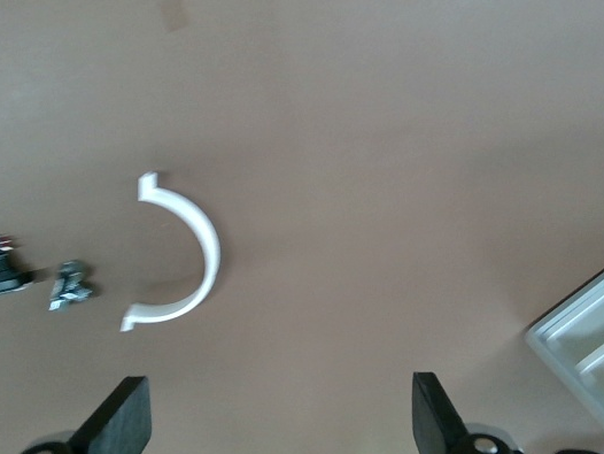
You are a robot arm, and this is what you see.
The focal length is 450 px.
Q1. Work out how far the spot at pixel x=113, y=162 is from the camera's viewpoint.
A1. 49 cm, roughly.

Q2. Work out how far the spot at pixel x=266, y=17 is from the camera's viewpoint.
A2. 44 cm, roughly.

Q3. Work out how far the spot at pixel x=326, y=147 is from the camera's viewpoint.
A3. 49 cm, roughly.

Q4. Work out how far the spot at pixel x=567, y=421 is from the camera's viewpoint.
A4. 63 cm, roughly.

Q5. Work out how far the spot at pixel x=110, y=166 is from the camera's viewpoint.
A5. 49 cm, roughly.

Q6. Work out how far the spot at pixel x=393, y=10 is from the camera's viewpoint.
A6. 44 cm, roughly.

